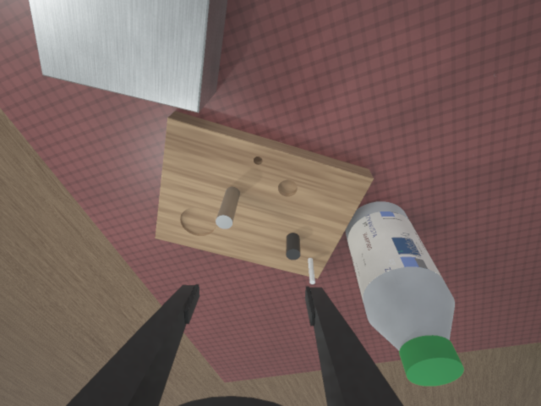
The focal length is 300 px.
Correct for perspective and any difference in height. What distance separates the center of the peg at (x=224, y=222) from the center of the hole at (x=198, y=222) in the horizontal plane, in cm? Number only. 4
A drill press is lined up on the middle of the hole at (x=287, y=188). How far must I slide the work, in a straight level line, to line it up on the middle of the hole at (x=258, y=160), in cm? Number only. 3
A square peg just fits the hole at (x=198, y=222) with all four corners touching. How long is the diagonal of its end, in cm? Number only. 3
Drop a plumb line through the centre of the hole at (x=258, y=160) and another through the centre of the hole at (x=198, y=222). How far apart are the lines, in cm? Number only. 8
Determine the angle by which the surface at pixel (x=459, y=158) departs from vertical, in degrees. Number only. 90
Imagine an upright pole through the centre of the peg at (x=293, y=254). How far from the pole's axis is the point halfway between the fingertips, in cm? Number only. 5
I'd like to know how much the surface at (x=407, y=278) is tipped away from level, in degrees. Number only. 90
